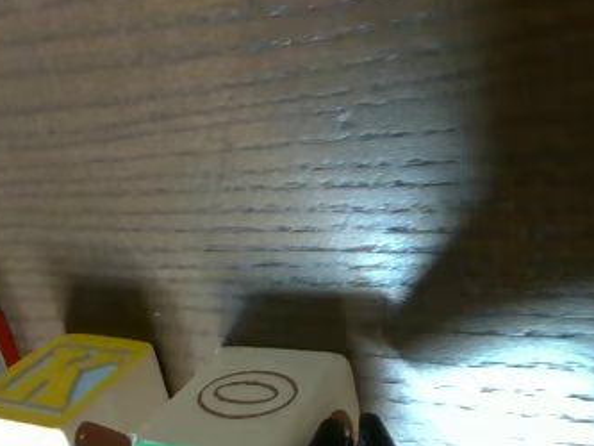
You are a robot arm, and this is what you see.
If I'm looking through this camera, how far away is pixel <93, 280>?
Close to 13.0 cm.
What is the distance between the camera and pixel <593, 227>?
Depth: 8.0 cm.
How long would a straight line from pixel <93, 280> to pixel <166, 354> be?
Best guess: 2.3 cm.
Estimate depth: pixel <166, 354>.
That's 12.9 cm.
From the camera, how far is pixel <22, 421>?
Estimated at 10.9 cm.
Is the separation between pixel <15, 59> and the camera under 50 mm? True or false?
false
